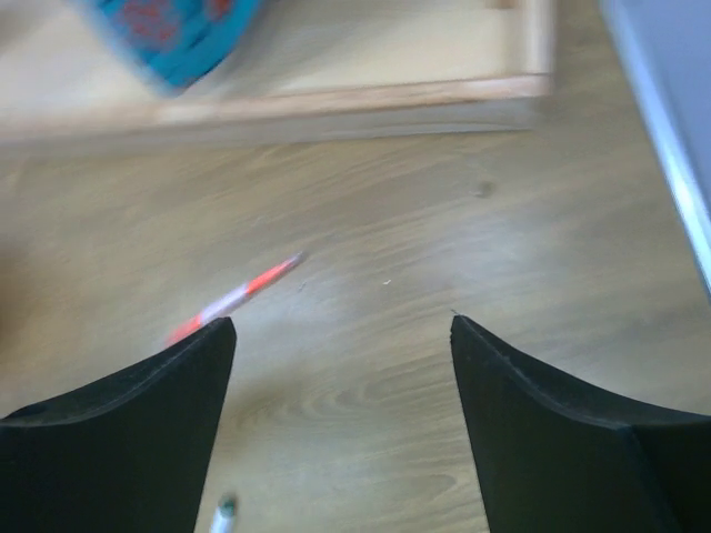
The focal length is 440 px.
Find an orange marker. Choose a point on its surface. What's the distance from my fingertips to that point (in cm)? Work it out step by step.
Where the fingertips would meet: at (340, 326), depth ≈ 14.9 cm
Orange marker: at (238, 295), depth ≈ 36.9 cm
Ahead = object depth − fingertip depth = 36.9 − 14.9 = 22.0 cm
Right of the fingertips ≈ -9.6 cm
Down from the fingertips ≈ 0.3 cm
Total distance = √(ahead² + right² + down²) = √(22.0² + (-9.6)² + 0.3²) = 24.0 cm
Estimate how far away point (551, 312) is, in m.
0.313
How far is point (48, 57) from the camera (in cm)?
43.5
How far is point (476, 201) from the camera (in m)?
0.332
